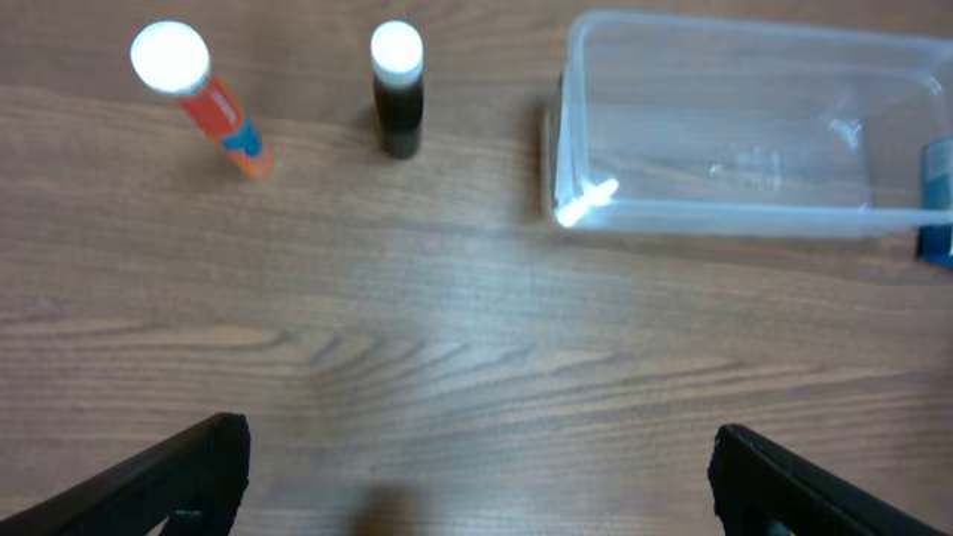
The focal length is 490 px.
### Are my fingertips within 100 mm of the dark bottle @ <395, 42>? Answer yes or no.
No

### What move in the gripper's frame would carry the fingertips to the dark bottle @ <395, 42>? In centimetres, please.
The gripper should go 5 cm to the left, 7 cm up and 23 cm forward.

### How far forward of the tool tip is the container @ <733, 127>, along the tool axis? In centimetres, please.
That'd be 37 cm.

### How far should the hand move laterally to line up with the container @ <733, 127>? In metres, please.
Around 0.23 m to the right.

